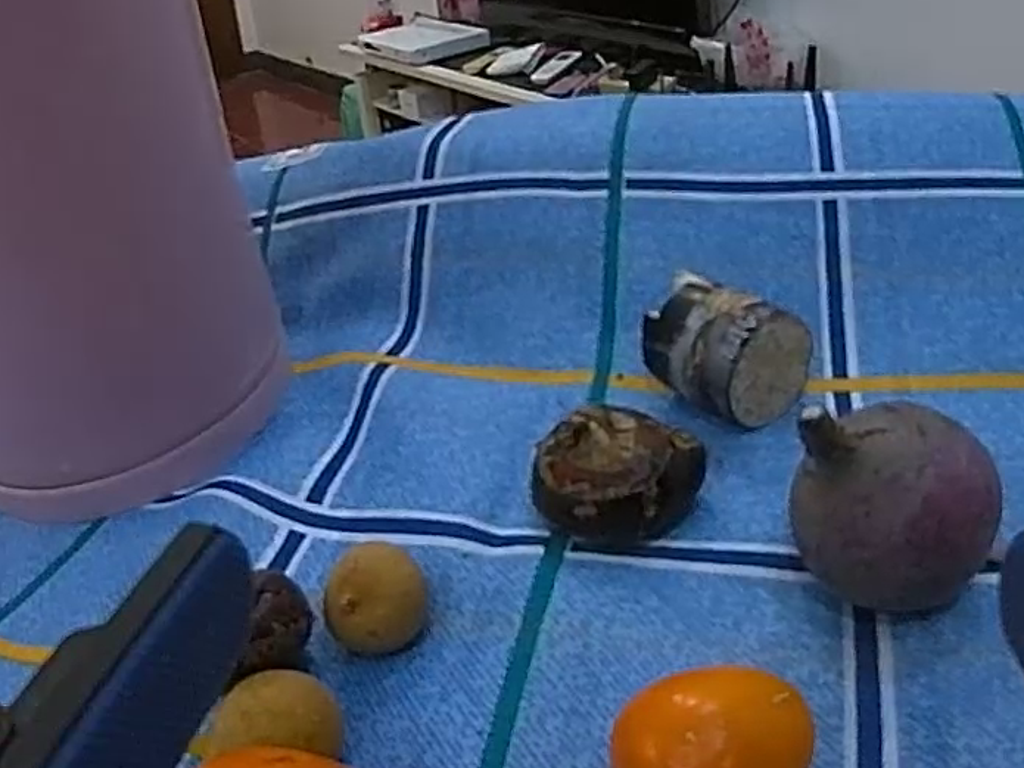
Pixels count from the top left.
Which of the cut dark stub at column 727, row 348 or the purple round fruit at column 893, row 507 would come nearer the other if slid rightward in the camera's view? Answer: The cut dark stub.
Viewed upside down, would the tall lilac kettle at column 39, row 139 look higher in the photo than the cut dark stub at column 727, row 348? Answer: No.
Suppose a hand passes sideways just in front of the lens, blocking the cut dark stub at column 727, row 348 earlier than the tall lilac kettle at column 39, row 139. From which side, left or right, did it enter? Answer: Right.
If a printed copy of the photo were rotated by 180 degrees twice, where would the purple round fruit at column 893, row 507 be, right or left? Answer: Right.
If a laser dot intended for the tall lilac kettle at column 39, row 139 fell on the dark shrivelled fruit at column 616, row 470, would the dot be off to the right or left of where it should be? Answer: Right.
